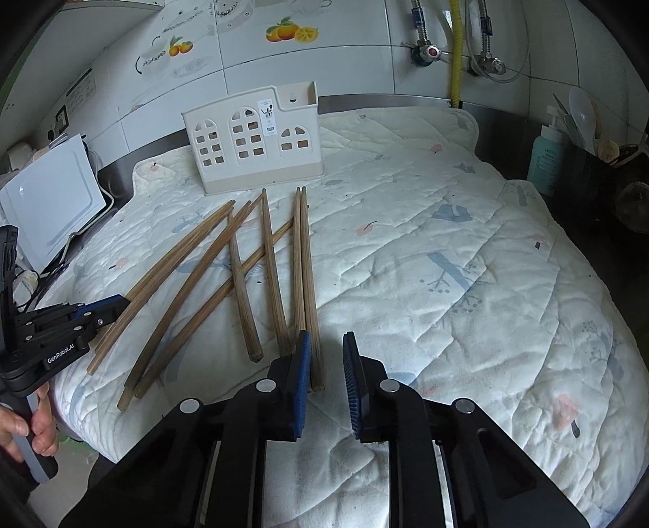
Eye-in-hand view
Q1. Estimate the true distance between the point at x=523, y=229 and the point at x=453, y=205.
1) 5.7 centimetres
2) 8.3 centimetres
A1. 2) 8.3 centimetres

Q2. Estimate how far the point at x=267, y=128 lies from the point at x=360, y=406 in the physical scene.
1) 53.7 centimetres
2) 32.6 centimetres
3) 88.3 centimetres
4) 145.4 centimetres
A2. 2) 32.6 centimetres

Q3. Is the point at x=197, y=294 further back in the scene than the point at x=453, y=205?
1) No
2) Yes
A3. 1) No

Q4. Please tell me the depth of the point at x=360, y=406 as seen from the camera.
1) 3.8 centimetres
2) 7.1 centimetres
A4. 2) 7.1 centimetres

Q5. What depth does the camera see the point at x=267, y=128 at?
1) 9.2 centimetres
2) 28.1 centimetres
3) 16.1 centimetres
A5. 2) 28.1 centimetres

